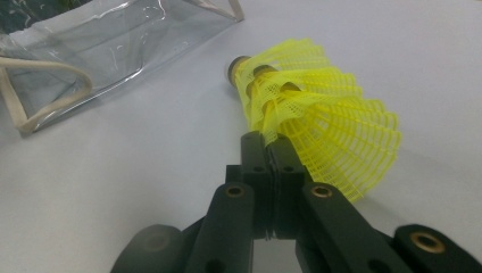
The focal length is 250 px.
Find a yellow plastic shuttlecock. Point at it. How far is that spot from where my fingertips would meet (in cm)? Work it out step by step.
Where the fingertips would meet: at (260, 150), depth ≈ 11.2 cm
Yellow plastic shuttlecock: at (279, 72), depth ≈ 13.9 cm
Ahead = object depth − fingertip depth = 13.9 − 11.2 = 2.7 cm
Right of the fingertips ≈ 1.3 cm
Down from the fingertips ≈ -4.2 cm
Distance = √(ahead² + right² + down²) = √(2.7² + 1.3² + (-4.2)²) = 5.2 cm
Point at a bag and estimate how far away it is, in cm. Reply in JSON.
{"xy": [81, 44], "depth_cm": 30.7}
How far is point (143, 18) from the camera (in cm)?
32.9
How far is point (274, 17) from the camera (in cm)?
27.8
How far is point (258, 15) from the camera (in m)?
0.288
